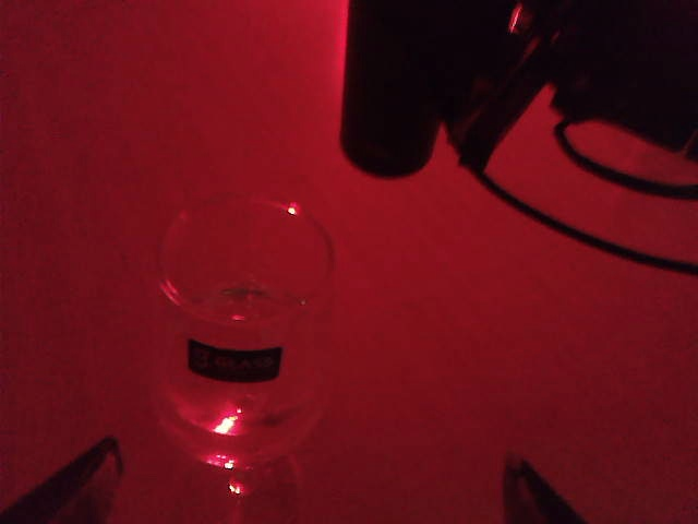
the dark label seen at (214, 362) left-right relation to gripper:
left
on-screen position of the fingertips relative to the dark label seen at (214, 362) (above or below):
below
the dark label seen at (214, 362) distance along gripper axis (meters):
0.056
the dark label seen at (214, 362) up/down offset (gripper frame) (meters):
0.023 down
